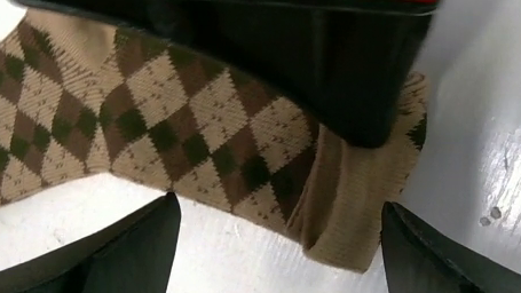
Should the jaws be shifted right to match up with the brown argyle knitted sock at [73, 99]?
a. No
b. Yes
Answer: a
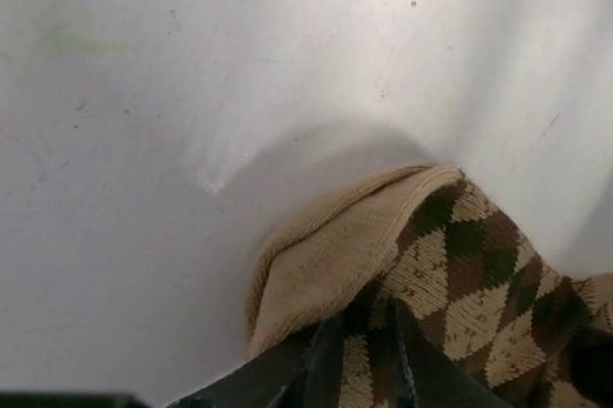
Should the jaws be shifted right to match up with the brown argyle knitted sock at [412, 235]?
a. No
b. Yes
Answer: b
